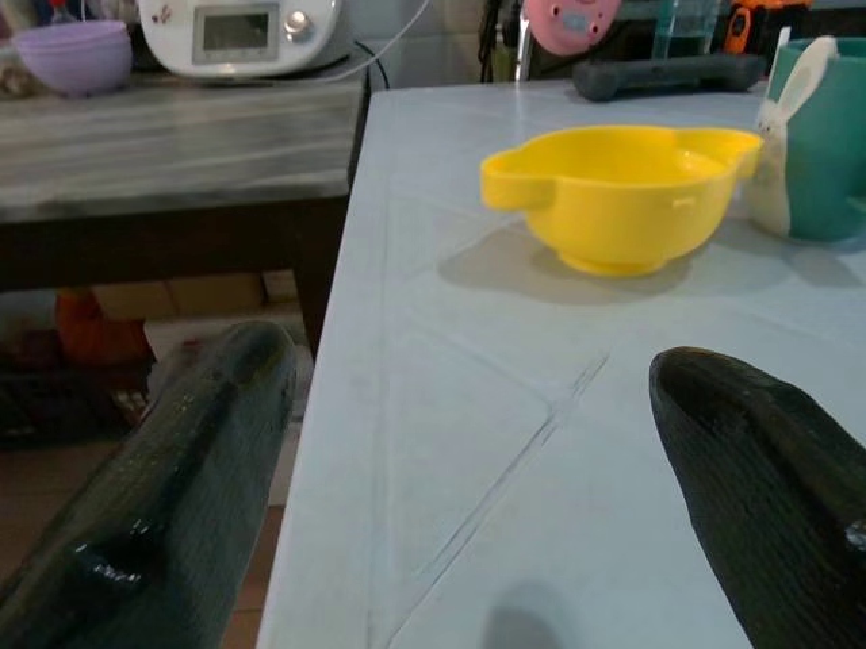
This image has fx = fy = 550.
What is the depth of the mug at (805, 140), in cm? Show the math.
Real size: about 10.2 cm
Endpoints: (805, 41), (805, 239)
Apparent size = 239 - 41 = 198 px
Depth = focal length * real size / apparent size = 550 * 10.2 / 198 = 28.3 cm
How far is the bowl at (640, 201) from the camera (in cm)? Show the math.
Real size: about 11.6 cm
Endpoints: (483, 201), (730, 201)
Apparent size = 730 - 483 = 247 px
Depth = focal length * real size / apparent size = 550 * 11.6 / 247 = 25.8 cm
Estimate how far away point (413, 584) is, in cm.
15.0
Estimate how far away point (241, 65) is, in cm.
75.1
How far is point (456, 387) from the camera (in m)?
0.214
